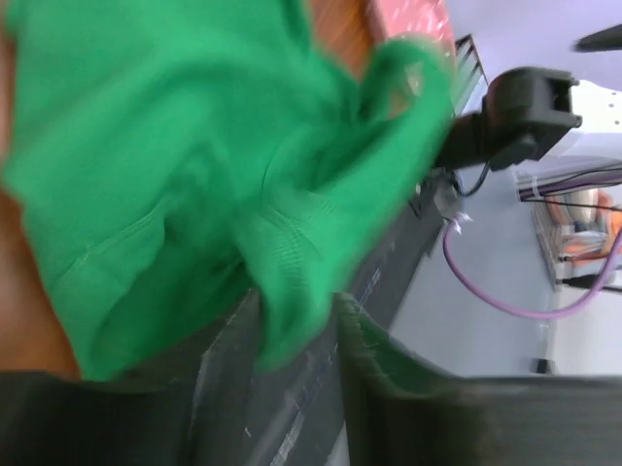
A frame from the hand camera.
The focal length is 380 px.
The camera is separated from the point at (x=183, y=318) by 21.1 cm.
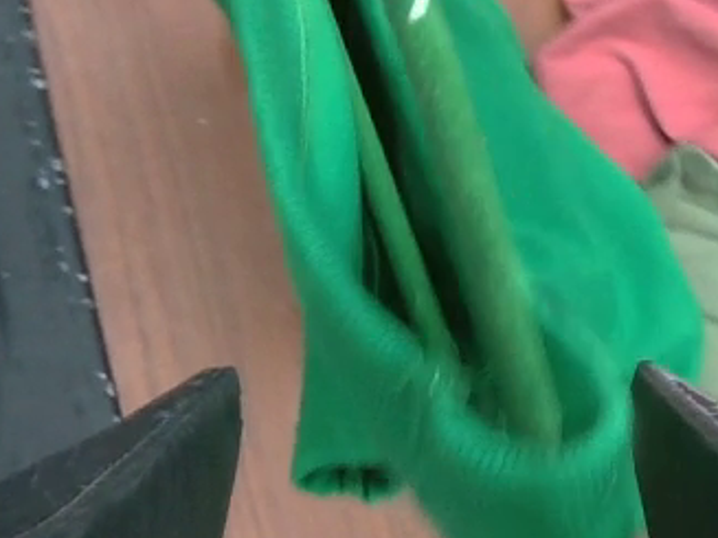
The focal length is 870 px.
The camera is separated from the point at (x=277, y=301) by 45.5 cm.
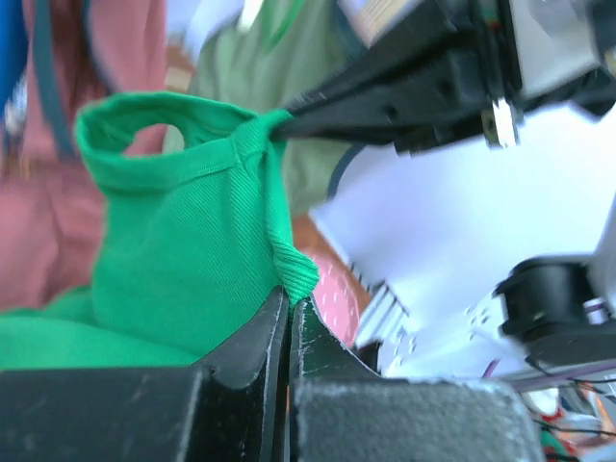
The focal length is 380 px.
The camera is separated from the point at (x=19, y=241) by 38.2 cm.
